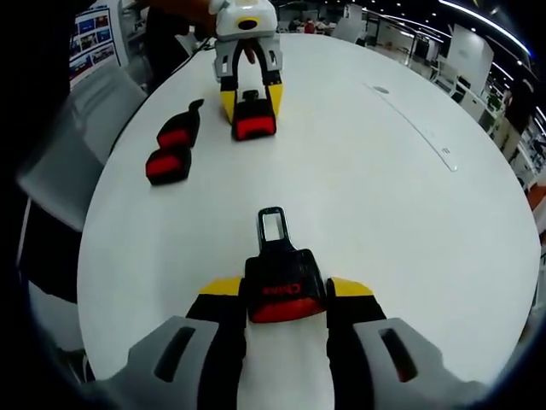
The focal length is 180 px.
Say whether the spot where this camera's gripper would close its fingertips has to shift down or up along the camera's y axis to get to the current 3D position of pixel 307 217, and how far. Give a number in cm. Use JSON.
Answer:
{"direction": "up", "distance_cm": 4.8}

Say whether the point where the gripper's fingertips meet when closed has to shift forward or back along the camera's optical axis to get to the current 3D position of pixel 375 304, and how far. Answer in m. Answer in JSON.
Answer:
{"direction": "back", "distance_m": 0.057}

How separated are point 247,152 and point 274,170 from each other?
1.67 inches

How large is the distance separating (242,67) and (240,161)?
1.425 feet

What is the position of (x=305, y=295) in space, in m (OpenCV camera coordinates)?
(0.016, 0.055, 0.095)

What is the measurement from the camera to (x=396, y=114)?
260 millimetres

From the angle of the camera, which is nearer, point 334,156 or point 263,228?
point 263,228

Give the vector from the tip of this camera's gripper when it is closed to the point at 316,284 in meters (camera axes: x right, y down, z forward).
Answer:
(0.019, -0.011, -0.024)

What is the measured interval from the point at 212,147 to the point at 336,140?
6.14 inches

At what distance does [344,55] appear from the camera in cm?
54.3

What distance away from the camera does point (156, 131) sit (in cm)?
24.9

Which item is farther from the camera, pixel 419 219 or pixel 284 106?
pixel 284 106

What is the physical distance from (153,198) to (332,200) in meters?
0.191

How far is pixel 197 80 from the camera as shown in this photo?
15.35 inches

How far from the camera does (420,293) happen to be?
0.106 meters

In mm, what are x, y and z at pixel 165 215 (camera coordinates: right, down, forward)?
(-115, 14, 157)

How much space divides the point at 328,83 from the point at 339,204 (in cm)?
31.6

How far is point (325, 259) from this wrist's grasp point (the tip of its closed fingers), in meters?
0.037

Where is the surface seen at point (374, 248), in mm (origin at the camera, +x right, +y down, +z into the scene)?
(80, 39, 134)

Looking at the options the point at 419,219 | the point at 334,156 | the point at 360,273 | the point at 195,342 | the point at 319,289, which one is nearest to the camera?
the point at 195,342

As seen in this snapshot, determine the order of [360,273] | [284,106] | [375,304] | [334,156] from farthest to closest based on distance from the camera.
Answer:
[284,106] > [334,156] > [360,273] > [375,304]

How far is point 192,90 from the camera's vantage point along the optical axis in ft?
1.119

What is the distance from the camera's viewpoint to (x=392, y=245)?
134mm

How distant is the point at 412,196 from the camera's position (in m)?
0.161

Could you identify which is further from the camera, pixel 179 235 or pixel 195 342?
pixel 179 235

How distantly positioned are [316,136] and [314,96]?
0.423ft

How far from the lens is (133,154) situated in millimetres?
222
